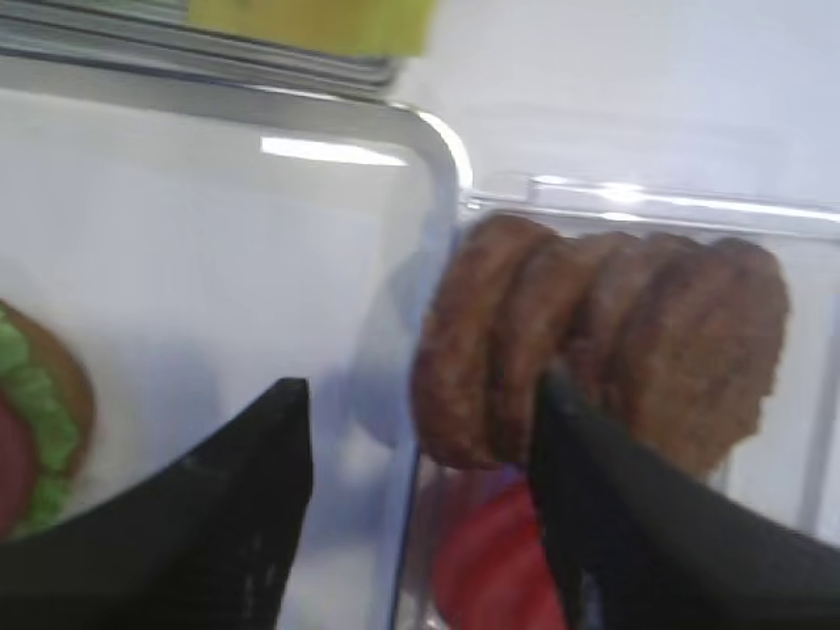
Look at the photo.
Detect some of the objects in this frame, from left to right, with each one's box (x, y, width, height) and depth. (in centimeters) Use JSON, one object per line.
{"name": "red tomato slice", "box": [0, 396, 37, 145], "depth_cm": 23.5}
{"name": "silver metal tray", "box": [0, 0, 400, 97], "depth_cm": 22.1}
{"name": "silver metal tray", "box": [0, 55, 469, 575], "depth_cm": 25.7}
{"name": "brown burger bun", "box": [0, 301, 96, 177], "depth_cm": 24.9}
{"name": "green lettuce", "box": [0, 307, 81, 230], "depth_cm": 23.9}
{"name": "silver metal tray", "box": [395, 173, 445, 457], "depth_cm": 27.3}
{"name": "brown meat patty", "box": [411, 215, 149, 254], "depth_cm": 19.1}
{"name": "red tomato slice", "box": [432, 483, 104, 146], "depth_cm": 21.7}
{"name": "red tomato slice", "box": [455, 518, 90, 112], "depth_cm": 22.1}
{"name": "brown meat patty", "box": [487, 232, 148, 231], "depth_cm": 20.1}
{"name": "brown meat patty", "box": [567, 232, 133, 174], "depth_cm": 20.4}
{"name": "brown meat patty", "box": [610, 239, 179, 237], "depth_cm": 21.2}

